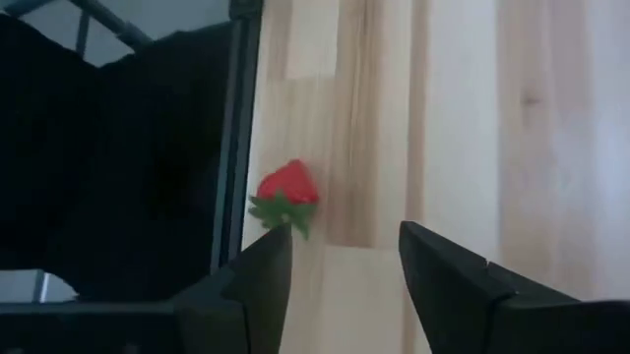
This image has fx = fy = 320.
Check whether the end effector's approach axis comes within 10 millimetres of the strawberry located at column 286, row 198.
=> nope
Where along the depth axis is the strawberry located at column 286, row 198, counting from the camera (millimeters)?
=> 158
